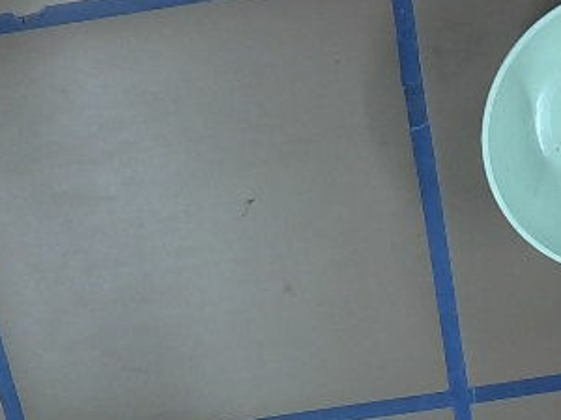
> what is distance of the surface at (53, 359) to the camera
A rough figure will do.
0.50m
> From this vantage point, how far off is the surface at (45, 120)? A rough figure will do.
0.46m
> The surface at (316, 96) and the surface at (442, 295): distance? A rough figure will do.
0.13m
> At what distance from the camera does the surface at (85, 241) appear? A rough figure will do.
0.47m
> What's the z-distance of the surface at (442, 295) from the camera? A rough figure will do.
0.46m
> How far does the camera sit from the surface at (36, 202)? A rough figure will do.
0.47m
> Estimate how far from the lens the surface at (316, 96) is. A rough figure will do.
0.44m
